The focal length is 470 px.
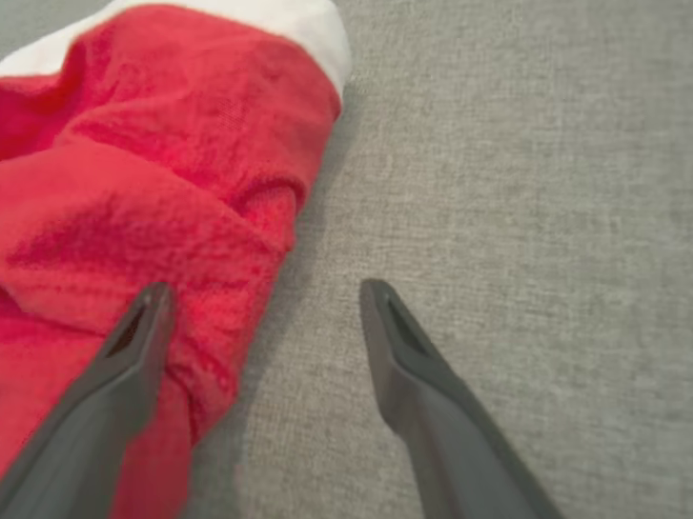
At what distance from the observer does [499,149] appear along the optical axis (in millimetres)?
135

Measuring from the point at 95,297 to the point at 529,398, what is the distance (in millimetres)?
92

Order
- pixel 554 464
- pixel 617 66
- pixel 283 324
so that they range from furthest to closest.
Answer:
pixel 617 66, pixel 283 324, pixel 554 464

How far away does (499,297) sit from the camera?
115 mm

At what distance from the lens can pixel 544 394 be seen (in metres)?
0.104

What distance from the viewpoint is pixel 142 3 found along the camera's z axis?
0.371 ft

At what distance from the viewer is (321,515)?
10.0cm

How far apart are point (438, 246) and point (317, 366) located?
42 mm

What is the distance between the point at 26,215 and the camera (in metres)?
0.090

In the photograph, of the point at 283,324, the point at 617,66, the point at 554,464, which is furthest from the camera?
the point at 617,66

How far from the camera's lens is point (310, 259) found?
0.130 meters

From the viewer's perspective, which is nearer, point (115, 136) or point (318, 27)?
point (115, 136)

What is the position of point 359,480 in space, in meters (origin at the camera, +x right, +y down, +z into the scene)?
(0.003, 0.047, 0.102)

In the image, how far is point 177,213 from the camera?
98mm

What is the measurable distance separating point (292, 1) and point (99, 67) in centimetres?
5.4

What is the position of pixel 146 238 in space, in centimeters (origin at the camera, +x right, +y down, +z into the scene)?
(-4.3, -0.5, 9.7)

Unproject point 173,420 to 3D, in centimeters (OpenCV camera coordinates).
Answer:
(-3.6, 3.4, 9.5)

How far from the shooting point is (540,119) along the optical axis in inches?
5.43

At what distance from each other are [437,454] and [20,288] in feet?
0.277

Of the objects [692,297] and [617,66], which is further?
[617,66]

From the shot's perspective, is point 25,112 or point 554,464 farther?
point 25,112

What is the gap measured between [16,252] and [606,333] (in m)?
0.124
